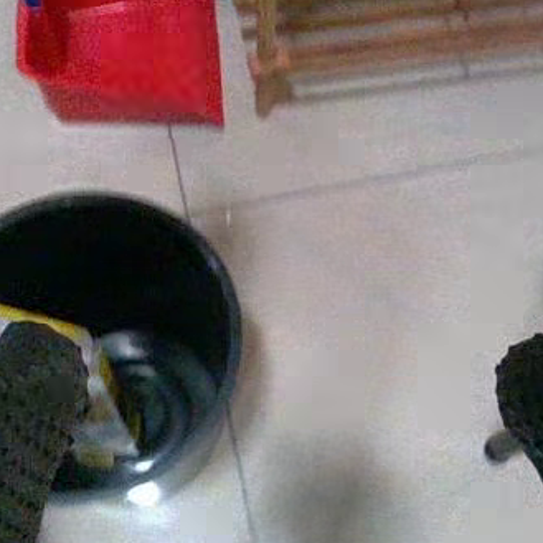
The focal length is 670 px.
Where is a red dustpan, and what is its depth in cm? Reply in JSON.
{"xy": [118, 45], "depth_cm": 87.8}
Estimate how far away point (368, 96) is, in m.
0.858
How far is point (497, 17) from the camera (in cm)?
87.9
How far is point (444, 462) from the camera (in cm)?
67.5
